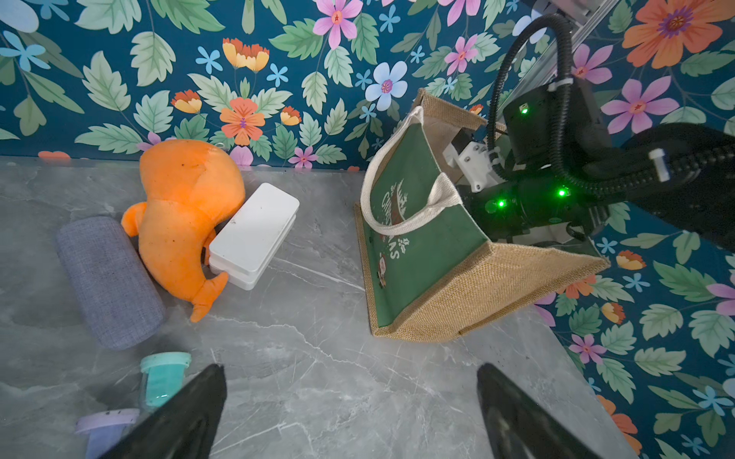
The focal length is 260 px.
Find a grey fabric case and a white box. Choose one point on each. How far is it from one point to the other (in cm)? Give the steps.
Grey fabric case: at (106, 278), depth ≈ 27.1 cm
White box: at (253, 231), depth ≈ 34.9 cm
Difference across the image ≈ 13.2 cm
Depth difference = 34.9 − 27.1 = 7.8 cm
Distance = √(difference across the image² + depth difference²) = √(13.2² + 7.8²) = 15.3 cm
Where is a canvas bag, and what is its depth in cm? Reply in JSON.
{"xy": [476, 290], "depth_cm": 29.7}
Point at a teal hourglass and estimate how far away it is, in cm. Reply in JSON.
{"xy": [162, 378], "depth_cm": 25.5}
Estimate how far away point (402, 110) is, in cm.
52.3
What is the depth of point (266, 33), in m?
0.345
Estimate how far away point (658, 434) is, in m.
0.486
